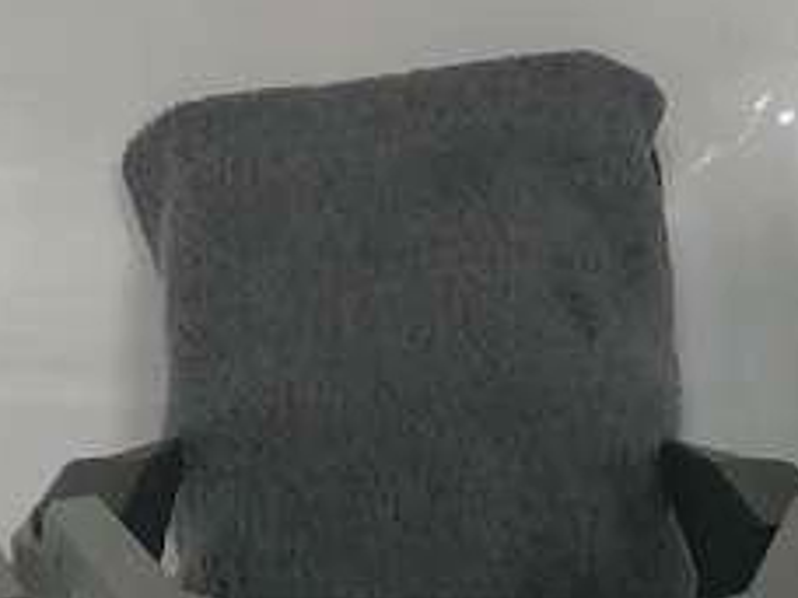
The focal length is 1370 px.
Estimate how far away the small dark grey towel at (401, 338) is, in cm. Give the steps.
Actual size ≈ 8.6 cm
Edge pixels: (170, 353), (669, 322)
Size in the image = √((669 − 170)² + (353 − 322)²) = 500 px
Distance from the camera = focal length × actual size ÷ size in the image = 1370 × 8.6 ÷ 500 = 23.6 cm
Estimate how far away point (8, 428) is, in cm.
26.3
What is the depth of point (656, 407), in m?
0.225
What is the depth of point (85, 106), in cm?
27.3
